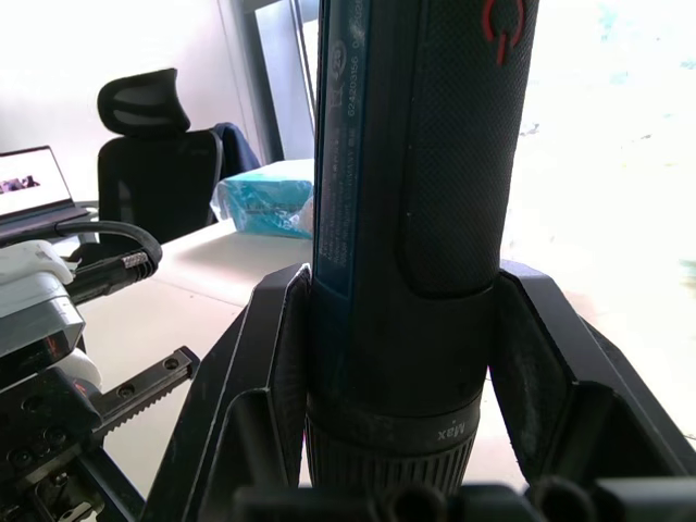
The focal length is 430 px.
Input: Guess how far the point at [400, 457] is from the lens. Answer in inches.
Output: 3.1
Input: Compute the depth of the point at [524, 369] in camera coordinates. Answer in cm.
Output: 7.0
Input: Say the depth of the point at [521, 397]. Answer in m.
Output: 0.071
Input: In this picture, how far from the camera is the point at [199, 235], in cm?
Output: 76.5
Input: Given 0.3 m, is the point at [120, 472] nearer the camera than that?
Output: yes
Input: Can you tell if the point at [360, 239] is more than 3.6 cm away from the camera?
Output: yes
